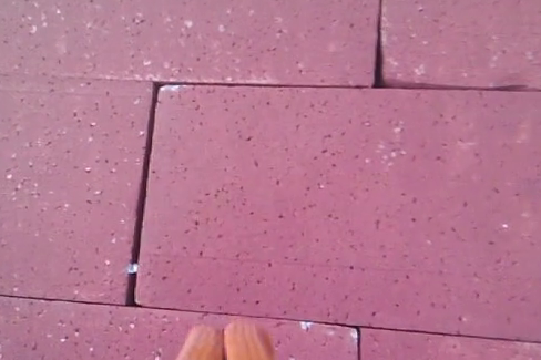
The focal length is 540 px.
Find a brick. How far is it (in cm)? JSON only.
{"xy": [397, 209], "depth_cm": 26.6}
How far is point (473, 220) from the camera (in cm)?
26.0
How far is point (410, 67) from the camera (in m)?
0.276
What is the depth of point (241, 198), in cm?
27.7
